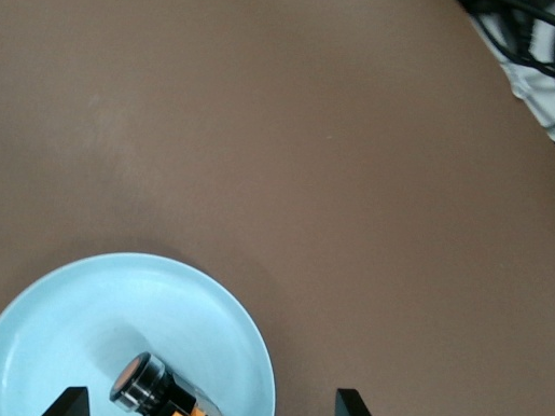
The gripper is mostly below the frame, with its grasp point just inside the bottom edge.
<question>The blue plate at (107, 308): how do the jaws need to move on all three axes to get there?</question>
<answer>You'd move 3.0 inches left, 0.7 inches up and 4.3 inches forward.</answer>
